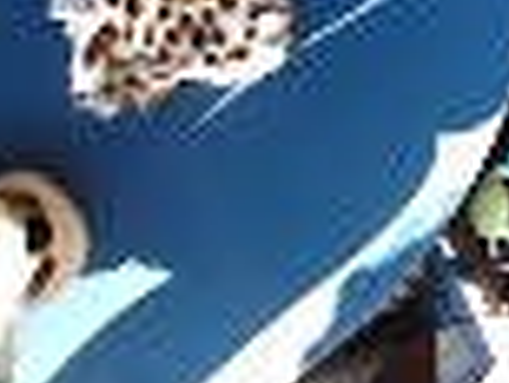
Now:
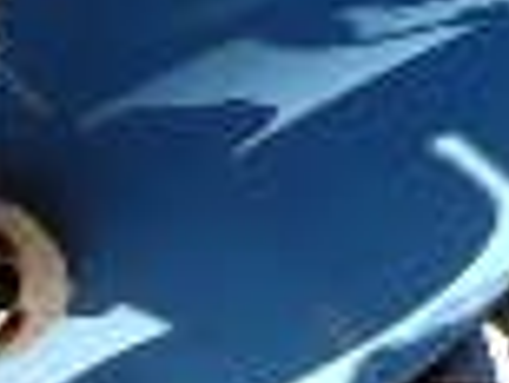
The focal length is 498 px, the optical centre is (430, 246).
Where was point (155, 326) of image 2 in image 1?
[159, 275]
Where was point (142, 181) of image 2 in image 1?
[134, 149]
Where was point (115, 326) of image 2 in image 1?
[127, 277]
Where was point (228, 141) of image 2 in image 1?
[200, 107]
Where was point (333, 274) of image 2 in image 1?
[305, 207]
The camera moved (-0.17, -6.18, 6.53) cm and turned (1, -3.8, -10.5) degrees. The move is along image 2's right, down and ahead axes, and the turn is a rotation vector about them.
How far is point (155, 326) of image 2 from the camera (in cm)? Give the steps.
Same point in image 1: (159, 275)
Lens distortion: too large to triangulate
Estimated depth: about 30.7 cm
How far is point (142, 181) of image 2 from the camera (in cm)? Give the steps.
Same point in image 1: (134, 149)
Lens distortion: too large to triangulate
Estimated depth: about 28.0 cm
